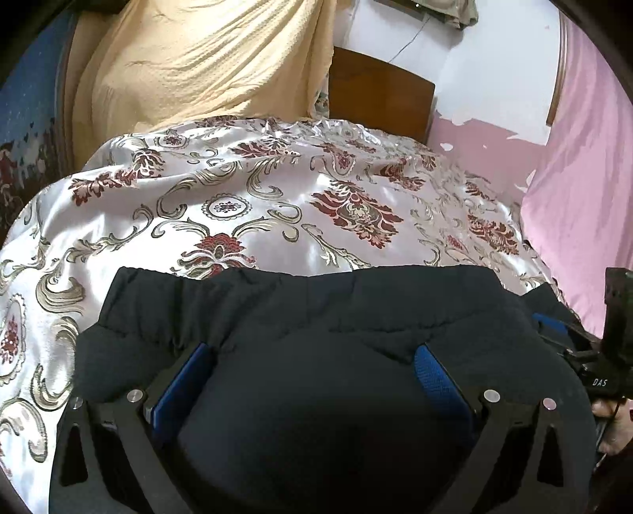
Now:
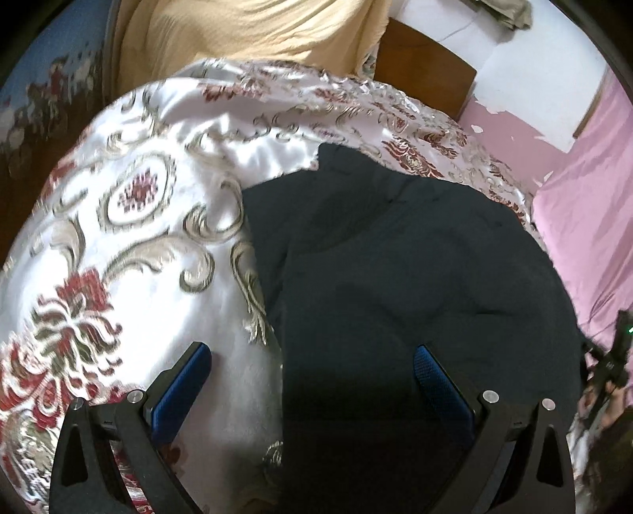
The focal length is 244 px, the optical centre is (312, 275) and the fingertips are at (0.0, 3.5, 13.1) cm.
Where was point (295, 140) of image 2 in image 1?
[171, 231]
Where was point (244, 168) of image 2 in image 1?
[96, 296]
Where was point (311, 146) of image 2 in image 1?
[189, 235]
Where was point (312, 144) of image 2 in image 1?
[194, 231]
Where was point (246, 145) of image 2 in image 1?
[115, 252]
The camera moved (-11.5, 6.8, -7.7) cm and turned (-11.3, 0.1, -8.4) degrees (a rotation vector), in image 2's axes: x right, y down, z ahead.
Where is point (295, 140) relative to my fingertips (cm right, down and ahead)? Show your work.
In image 1: (171, 231)
Lens distortion: too large to triangulate
Depth ≈ 28.7 cm
Right of the camera ≈ -2.3 cm
Down from the camera ≈ -17.9 cm
Offset = (right, down, depth) - fingertips = (-2.3, -17.9, 28.7) - (0.0, 3.5, 13.1) = (-2.3, -21.4, 15.6) cm
Would closing now pinch that exact spot? no
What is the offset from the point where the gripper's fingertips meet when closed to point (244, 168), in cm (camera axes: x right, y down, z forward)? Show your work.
In image 1: (96, 296)
Lens distortion: too large to triangulate
Depth ≈ 22.0 cm
Right of the camera ≈ -6.8 cm
Down from the camera ≈ -10.7 cm
Offset = (right, down, depth) - fingertips = (-6.8, -10.7, 22.0) - (0.0, 3.5, 13.1) = (-6.8, -14.2, 8.9) cm
Would closing now pinch that exact spot? no
